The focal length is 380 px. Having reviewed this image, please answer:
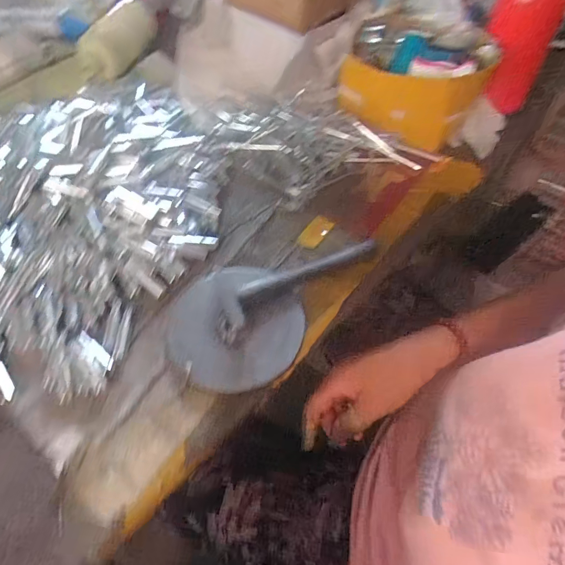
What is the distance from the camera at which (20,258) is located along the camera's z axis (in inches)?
14.93

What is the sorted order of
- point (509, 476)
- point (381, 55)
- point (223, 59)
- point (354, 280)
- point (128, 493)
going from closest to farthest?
point (509, 476), point (128, 493), point (354, 280), point (381, 55), point (223, 59)

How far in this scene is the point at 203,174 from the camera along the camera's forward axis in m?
0.46

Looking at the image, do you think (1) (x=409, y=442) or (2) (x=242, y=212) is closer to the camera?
(1) (x=409, y=442)

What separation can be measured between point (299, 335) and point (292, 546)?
24.2 centimetres

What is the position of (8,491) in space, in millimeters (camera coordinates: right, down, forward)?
(-216, 164, 296)

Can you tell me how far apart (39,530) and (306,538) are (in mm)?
261

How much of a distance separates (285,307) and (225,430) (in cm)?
12.3

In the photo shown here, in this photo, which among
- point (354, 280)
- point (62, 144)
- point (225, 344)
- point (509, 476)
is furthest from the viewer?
point (62, 144)

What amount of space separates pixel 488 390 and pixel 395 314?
0.21 metres

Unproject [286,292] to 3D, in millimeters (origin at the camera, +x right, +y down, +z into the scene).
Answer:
(4, 10, 374)

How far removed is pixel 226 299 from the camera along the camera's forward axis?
0.36 metres

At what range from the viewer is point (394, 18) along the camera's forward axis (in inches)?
20.78

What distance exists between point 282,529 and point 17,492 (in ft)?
0.86

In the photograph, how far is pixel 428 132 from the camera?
491 millimetres

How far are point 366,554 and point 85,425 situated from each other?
11.09 inches

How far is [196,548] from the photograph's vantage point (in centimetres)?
42.6

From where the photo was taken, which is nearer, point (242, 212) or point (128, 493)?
point (128, 493)

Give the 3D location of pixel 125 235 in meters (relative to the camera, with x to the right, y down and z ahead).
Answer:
(-0.166, -0.050, 0.397)

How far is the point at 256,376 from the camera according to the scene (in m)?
0.33

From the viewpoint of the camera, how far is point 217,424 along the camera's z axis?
31.7 centimetres

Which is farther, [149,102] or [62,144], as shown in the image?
[149,102]

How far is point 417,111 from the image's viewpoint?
0.47m
